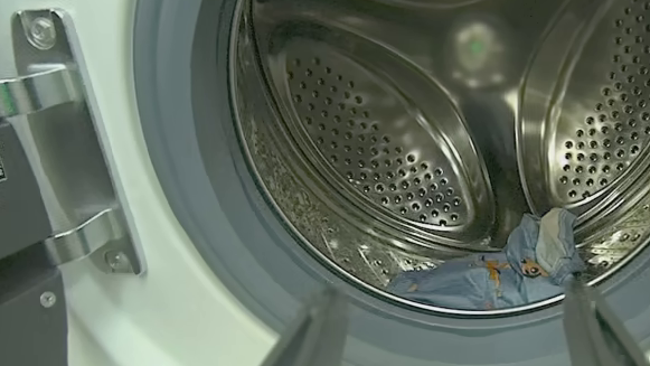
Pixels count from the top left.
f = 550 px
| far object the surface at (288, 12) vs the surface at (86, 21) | the surface at (288, 12) |
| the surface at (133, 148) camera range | 30.1 centimeters |
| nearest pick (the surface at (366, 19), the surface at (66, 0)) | the surface at (66, 0) |
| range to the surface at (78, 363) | 34.0 centimeters |
